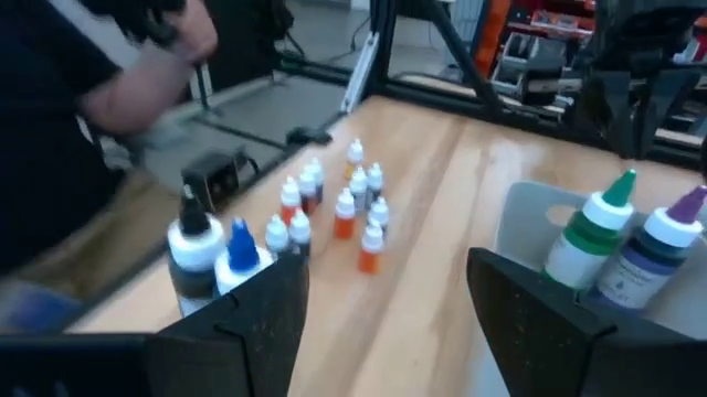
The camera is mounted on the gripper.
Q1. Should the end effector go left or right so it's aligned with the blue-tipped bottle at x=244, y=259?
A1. left

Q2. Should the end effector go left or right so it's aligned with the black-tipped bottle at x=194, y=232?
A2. left

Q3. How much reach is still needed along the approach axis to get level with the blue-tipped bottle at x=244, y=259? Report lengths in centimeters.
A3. 4.9cm

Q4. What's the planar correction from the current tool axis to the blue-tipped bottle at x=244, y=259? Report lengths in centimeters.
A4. left 6.2cm, down 2.8cm

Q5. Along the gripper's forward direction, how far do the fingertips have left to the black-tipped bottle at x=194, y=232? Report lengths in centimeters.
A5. 6.9cm

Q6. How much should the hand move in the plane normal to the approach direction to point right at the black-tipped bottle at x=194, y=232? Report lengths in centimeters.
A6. left 9.2cm, down 2.4cm

